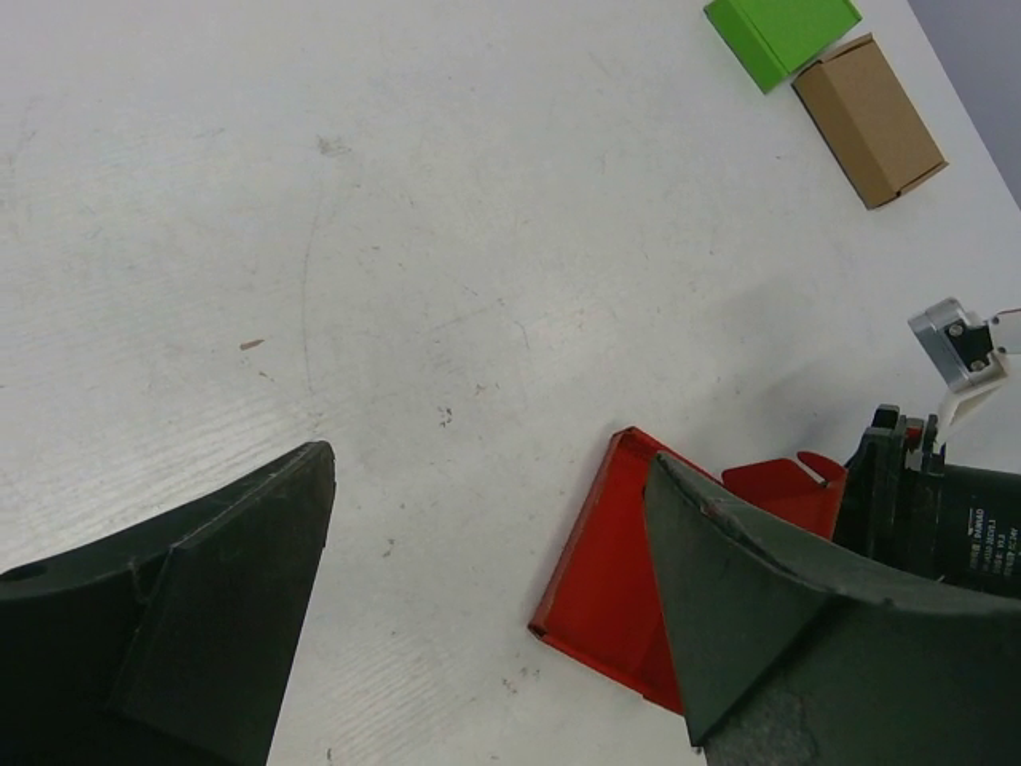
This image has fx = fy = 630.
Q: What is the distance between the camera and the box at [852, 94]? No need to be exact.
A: 51 cm
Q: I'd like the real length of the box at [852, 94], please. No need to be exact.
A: 13 cm
